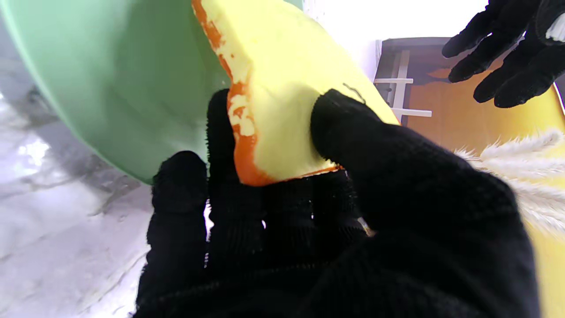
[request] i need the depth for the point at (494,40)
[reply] The point at (494,40) sits about 0.224 meters away.
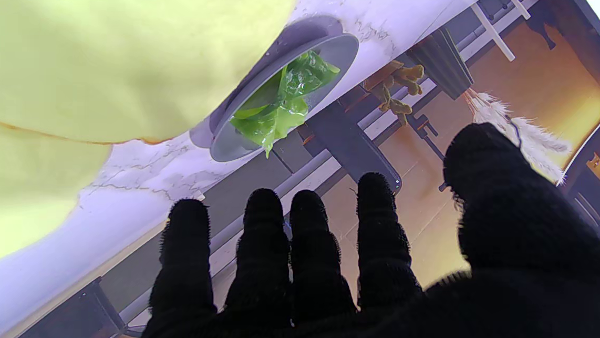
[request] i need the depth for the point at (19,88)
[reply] The point at (19,88) sits about 0.088 meters away.
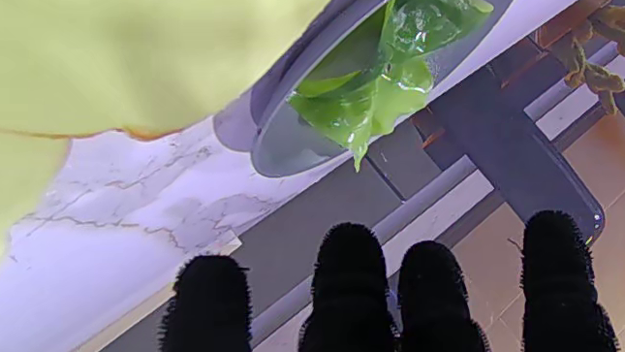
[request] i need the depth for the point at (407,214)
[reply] The point at (407,214) sits about 0.510 meters away.
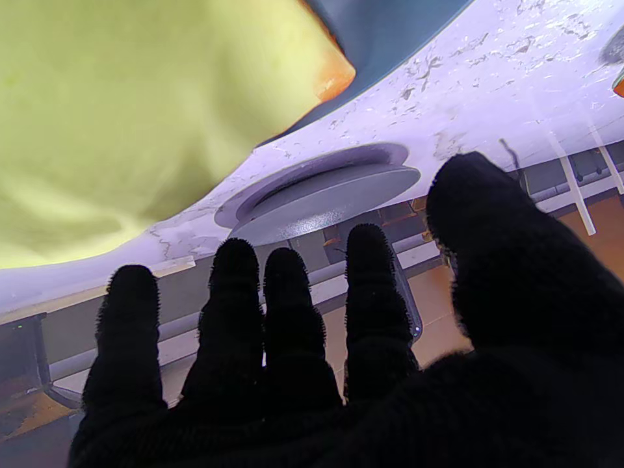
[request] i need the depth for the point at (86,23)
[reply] The point at (86,23) sits about 0.063 meters away.
